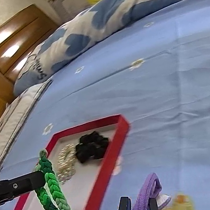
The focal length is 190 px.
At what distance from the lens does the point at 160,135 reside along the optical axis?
27.2 centimetres

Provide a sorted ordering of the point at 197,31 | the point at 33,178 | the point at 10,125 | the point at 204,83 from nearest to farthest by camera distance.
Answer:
the point at 33,178 < the point at 204,83 < the point at 197,31 < the point at 10,125

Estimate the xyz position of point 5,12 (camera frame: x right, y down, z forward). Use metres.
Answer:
(-0.918, -0.896, 1.467)

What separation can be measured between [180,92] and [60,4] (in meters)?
1.79

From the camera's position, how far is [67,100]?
0.64 meters

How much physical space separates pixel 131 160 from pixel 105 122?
10.8 cm

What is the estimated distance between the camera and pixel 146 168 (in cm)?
24.4

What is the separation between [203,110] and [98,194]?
0.625ft

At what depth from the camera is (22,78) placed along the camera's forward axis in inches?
43.44

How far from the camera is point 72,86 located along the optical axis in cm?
69.9

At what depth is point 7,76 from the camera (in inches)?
49.96

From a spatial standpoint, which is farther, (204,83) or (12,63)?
(12,63)

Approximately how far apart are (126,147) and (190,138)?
0.342 feet

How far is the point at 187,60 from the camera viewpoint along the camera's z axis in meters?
0.37

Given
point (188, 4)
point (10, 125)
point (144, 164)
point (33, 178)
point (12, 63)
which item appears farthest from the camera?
point (12, 63)

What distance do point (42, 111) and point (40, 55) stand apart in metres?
0.49

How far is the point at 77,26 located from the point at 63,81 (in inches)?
12.94

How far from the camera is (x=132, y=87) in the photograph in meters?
0.42

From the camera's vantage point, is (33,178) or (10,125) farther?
(10,125)

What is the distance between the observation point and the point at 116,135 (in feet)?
0.99

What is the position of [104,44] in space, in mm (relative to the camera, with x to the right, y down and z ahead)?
(-8, -274, 854)

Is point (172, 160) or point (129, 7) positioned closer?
point (172, 160)

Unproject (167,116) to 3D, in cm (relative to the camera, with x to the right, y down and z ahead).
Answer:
(9.7, 1.6, 29.3)
